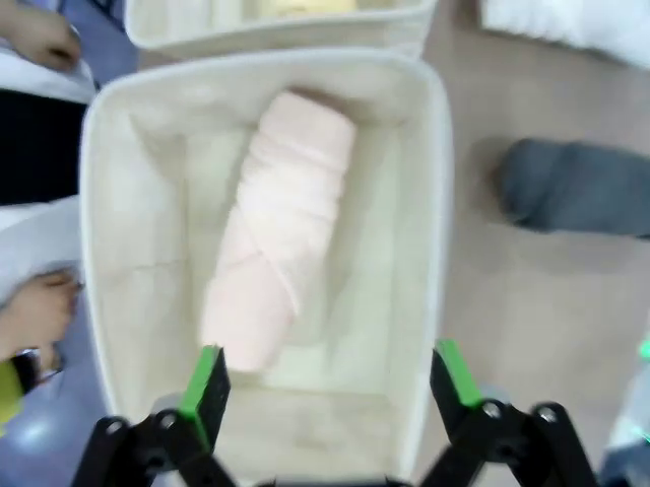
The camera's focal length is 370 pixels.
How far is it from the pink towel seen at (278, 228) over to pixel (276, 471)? 18.1 centimetres
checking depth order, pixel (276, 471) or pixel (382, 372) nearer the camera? Pixel (276, 471)
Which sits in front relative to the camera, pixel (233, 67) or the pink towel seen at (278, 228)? Pixel (233, 67)
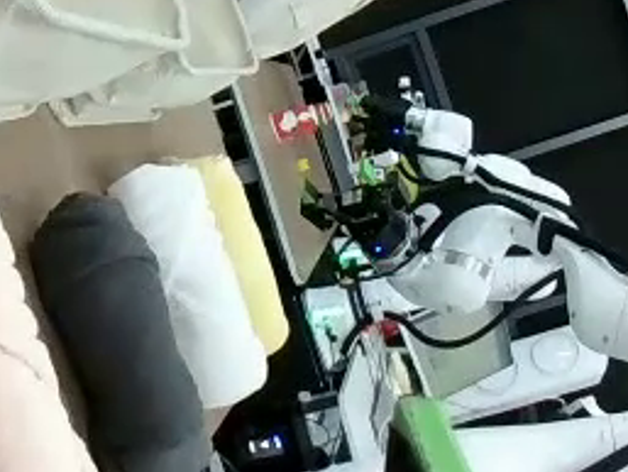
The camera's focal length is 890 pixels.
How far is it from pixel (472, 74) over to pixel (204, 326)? 408.1 centimetres
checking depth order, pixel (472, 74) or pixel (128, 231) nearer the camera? Pixel (128, 231)
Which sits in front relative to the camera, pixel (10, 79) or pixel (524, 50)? Pixel (10, 79)
